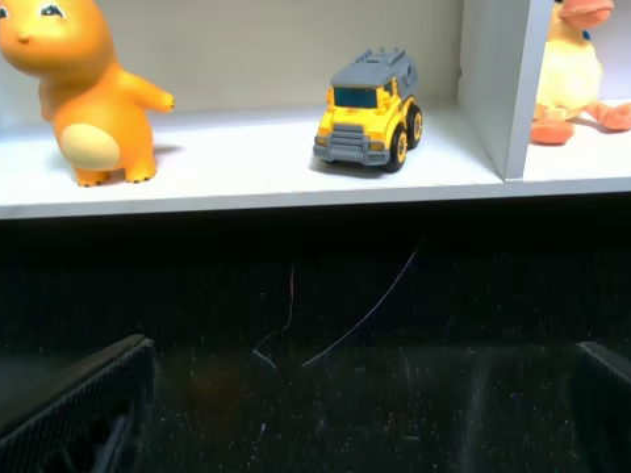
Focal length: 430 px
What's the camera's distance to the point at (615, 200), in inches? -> The point at (615, 200) lies at roughly 16.7 inches from the camera.
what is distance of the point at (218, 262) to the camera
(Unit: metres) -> Seen from the camera, the point at (218, 262) lies at a depth of 0.408 metres.
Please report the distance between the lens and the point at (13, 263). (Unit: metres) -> The range from the camera to the point at (13, 263) is 0.444 metres.
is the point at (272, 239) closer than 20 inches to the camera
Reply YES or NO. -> YES
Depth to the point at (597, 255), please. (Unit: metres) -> Looking through the camera, the point at (597, 255) is about 0.355 metres away.
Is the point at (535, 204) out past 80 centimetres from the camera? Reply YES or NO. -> NO
